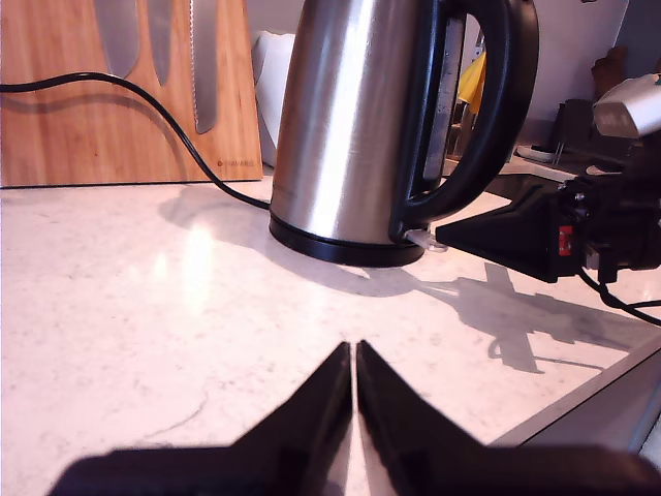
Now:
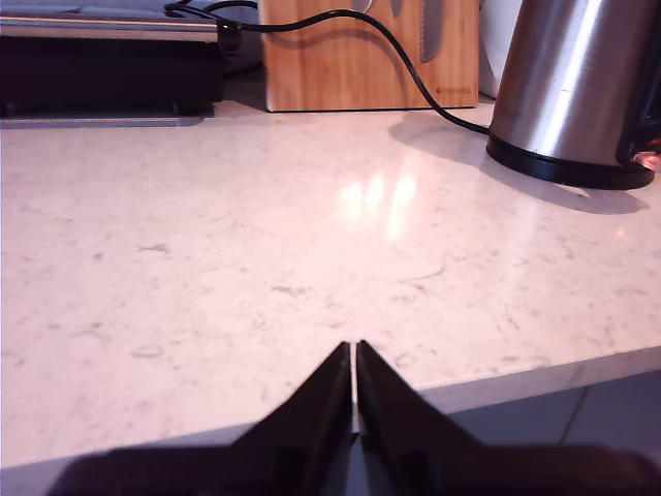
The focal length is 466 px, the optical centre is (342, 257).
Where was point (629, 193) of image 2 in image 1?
[404, 270]
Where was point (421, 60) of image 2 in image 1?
[197, 131]
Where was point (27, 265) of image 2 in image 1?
out of view
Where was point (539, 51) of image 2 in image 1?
[306, 132]
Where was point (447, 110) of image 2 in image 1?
[230, 183]
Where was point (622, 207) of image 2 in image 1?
[399, 286]
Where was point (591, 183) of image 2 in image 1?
[369, 262]
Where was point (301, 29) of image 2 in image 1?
[39, 91]
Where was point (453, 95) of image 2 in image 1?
[236, 168]
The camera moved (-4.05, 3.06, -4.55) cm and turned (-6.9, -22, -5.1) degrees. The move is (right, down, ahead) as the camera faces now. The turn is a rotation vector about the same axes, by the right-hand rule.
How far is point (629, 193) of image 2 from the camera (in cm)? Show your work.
Same point in image 1: (404, 270)
Lens distortion: small
With the camera's turn undone = (404, 270) rotated by (6.9, 22, 5.1) degrees = (608, 226)
Parallax in y = 226 - 193 = 33 px
Pixels from centre = 226 - 257 = -31 px
Depth = (focal length * move down - pixels from centre * move ahead) / parallax = (466 * 3.06 - (-31) * (-4.55)) / 33 = (1425.96 - 141.05) / 33 = 1284.91 / 33 = 38.9 cm
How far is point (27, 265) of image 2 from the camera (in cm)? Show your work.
Same point in image 1: out of view, so can't triangulate
Depth by eye: about 24.6 cm
